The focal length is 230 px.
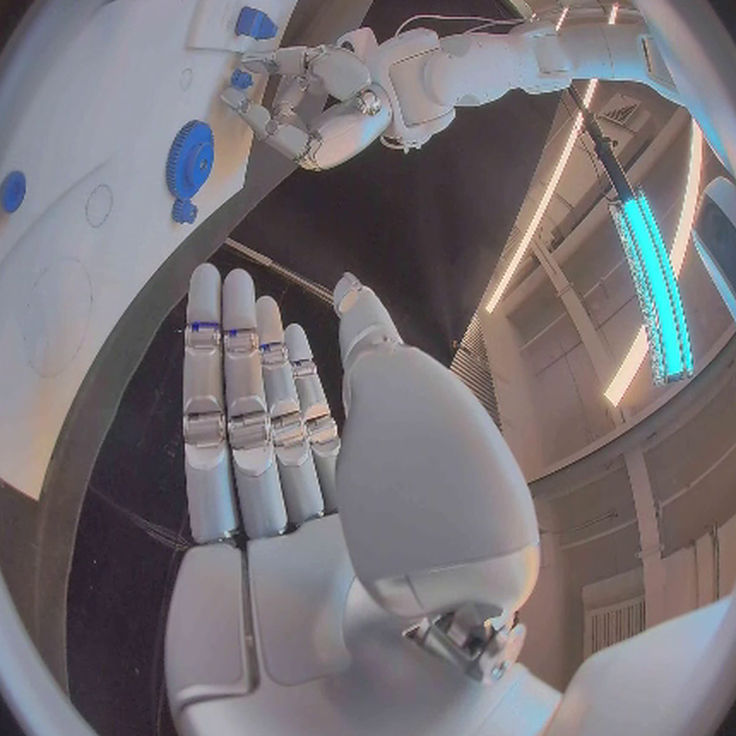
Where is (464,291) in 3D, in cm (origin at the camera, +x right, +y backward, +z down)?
(49.3, -109.3, -31.2)

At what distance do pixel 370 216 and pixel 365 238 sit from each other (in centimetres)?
8.2

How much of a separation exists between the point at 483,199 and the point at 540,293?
227.5 centimetres

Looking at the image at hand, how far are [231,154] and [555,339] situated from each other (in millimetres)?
3074

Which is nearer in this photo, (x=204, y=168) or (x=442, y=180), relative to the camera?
(x=204, y=168)

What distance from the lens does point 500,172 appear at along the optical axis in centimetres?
81.8

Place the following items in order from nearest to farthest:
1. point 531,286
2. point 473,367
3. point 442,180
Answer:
1. point 442,180
2. point 473,367
3. point 531,286

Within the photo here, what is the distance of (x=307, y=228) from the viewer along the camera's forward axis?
2.979 feet

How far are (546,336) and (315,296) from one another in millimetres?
2718

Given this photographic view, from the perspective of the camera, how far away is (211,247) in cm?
27.9

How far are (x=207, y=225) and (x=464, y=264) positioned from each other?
42.13 inches

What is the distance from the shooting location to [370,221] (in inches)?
35.91

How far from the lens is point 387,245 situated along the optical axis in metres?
0.966

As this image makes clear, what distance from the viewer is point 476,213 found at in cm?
90.9

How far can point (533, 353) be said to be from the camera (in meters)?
2.420

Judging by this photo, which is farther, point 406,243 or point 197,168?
point 406,243

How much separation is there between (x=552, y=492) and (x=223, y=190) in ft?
8.398

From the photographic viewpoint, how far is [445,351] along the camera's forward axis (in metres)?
1.248

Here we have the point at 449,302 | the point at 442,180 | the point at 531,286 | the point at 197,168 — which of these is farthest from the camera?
the point at 531,286

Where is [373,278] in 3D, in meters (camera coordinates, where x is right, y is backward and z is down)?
(0.028, -1.035, -0.333)

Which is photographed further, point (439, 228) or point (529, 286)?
point (529, 286)

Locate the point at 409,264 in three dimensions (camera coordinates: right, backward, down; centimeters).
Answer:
(19.3, -101.1, -38.1)

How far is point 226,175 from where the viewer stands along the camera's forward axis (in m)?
0.228
